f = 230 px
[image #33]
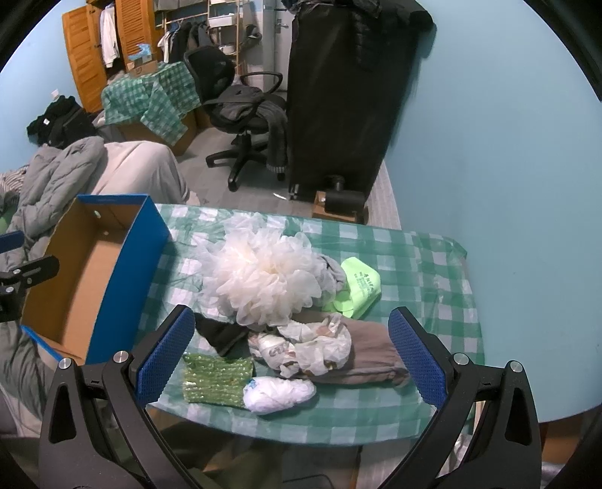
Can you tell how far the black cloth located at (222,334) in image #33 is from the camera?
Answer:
Around 11.2 inches.
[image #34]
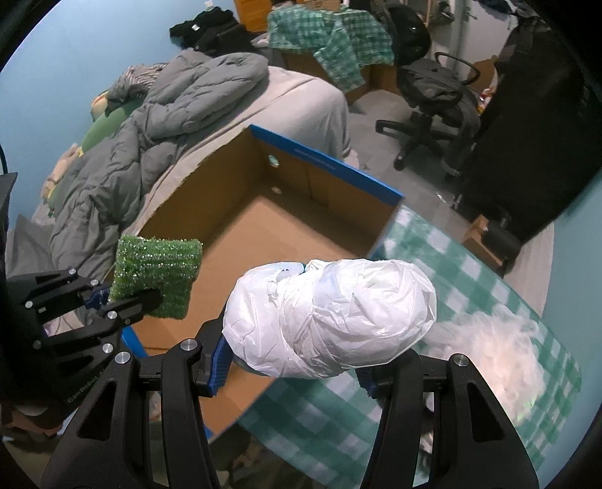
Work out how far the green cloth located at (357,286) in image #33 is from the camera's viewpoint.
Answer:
It's about 14.5 inches away.
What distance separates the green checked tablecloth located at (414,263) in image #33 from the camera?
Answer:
15.8 inches, roughly.
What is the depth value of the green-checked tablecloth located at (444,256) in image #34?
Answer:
The camera is 11.1 inches from the green-checked tablecloth located at (444,256) in image #34.
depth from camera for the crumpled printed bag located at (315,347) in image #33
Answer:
About 10.0 inches from the camera.
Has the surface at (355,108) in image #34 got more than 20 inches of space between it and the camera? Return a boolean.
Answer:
true
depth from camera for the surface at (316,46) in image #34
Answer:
Roughly 42.5 inches from the viewpoint.
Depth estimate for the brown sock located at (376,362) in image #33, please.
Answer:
Close to 10.5 inches.
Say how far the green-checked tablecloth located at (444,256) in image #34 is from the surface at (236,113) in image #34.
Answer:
Roughly 37.8 inches.
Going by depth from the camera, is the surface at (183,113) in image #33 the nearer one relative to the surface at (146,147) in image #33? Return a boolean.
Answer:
false
